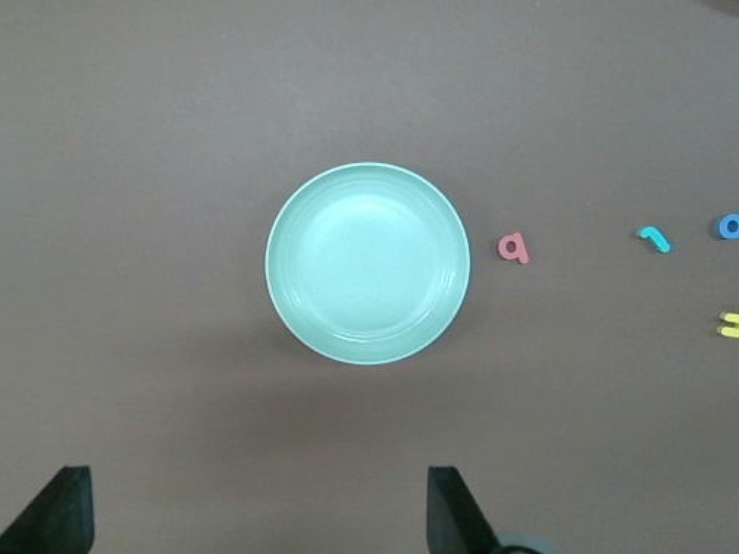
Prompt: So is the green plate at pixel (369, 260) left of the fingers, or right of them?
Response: right

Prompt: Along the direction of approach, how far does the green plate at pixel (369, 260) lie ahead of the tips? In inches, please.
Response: 16.0 inches

